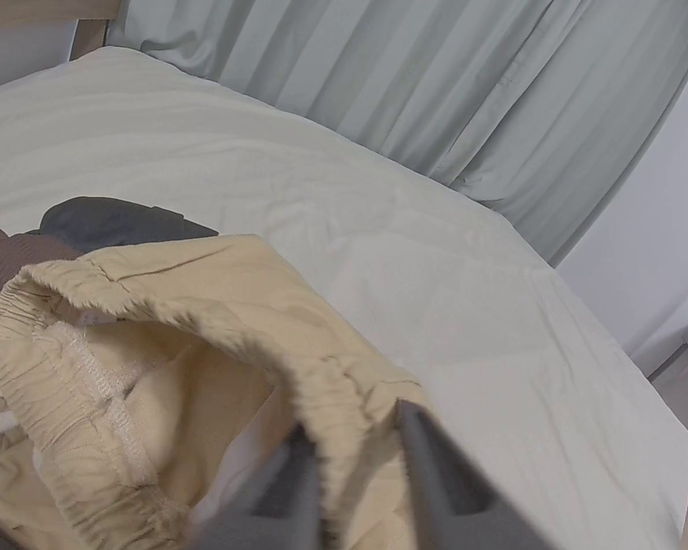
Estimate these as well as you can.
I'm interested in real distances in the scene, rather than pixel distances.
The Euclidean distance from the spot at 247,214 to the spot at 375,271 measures 8 inches.
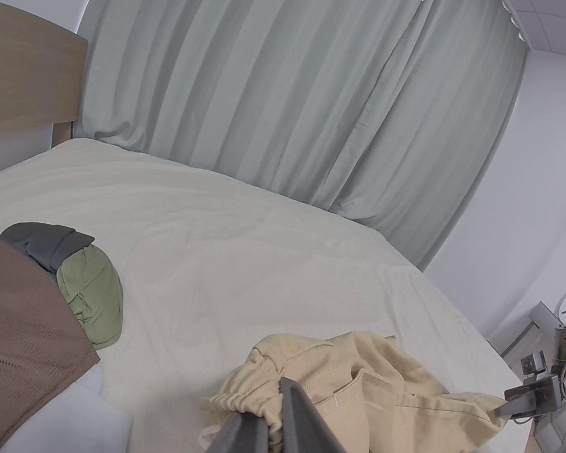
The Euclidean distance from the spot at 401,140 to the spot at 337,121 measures 18 inches.
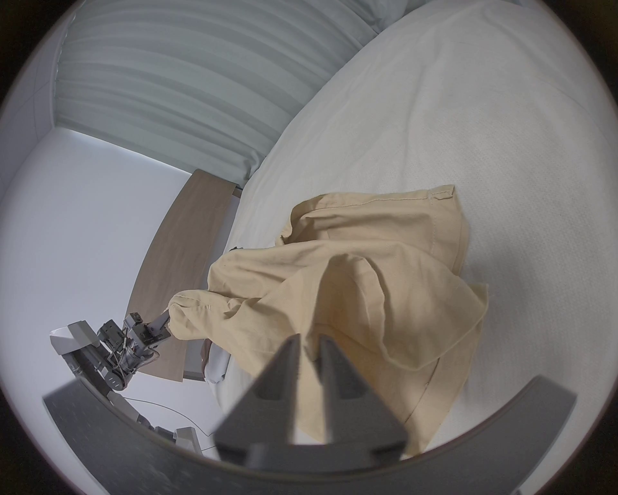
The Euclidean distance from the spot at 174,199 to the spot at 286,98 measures 43 inches.
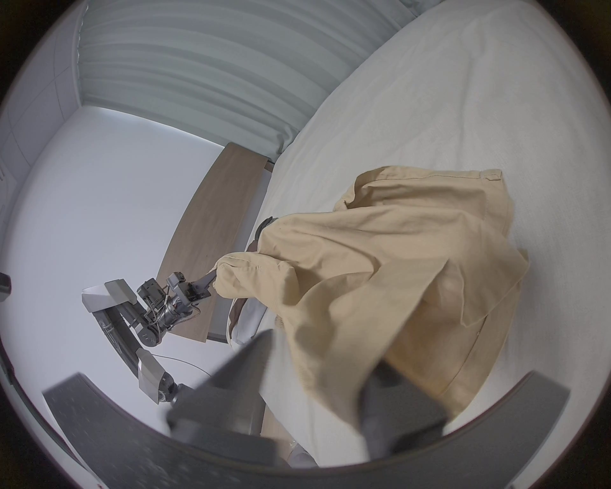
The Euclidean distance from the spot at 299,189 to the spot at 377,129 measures 13 inches.
